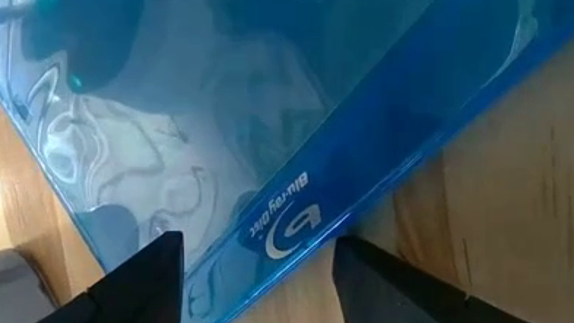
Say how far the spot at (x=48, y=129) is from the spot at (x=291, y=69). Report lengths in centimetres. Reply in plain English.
I'd say 10.4 centimeters.
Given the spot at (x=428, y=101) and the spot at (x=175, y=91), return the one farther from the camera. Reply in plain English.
I think the spot at (x=175, y=91).
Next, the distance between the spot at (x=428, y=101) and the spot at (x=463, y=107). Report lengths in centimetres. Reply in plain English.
Around 0.7 centimeters.
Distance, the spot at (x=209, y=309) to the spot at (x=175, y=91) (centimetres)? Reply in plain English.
The distance is about 6.4 centimeters.
